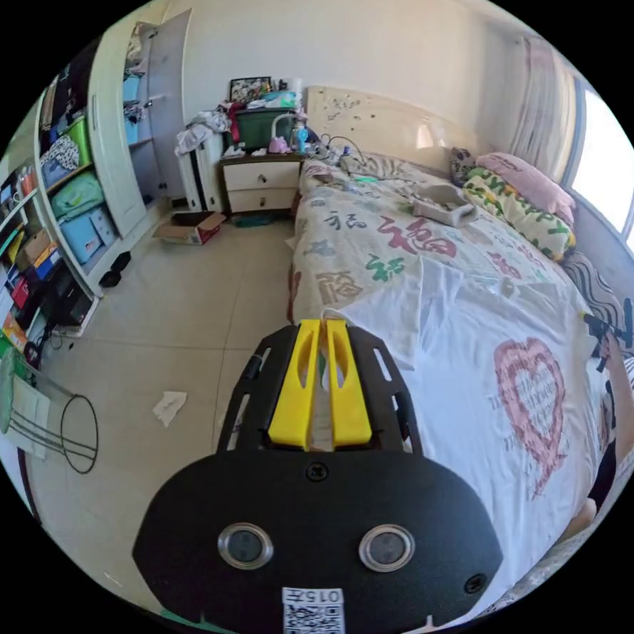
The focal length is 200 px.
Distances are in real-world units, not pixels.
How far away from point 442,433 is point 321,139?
1.68m

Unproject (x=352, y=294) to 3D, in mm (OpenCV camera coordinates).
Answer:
(57, -37, 318)

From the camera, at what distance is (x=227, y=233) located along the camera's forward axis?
1267mm

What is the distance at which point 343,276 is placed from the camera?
0.35 m

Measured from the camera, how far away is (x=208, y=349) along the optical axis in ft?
2.40

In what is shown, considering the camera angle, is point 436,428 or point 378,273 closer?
point 436,428

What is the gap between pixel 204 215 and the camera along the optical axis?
1.15 m

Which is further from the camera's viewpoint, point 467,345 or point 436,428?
point 467,345

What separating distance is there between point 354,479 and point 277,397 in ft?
0.14

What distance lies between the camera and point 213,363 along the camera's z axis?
699 millimetres

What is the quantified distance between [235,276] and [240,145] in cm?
100.3

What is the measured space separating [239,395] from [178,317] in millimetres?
970

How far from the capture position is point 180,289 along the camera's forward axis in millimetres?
927

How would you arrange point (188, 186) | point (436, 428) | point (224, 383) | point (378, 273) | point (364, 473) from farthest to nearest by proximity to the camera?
point (188, 186), point (224, 383), point (378, 273), point (436, 428), point (364, 473)

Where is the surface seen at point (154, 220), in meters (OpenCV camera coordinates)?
(-1.587, -0.918, 1.416)

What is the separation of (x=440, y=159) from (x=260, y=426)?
7.309ft

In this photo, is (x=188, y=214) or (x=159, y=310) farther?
(x=188, y=214)

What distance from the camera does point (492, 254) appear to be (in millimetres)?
464

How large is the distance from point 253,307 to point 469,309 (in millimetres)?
804

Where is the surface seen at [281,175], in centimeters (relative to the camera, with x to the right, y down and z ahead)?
(-23.2, -89.5, 107.0)

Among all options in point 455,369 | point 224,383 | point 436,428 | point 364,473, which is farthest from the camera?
point 224,383

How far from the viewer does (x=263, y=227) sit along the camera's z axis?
1317 mm

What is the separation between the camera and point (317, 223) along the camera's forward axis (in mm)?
493
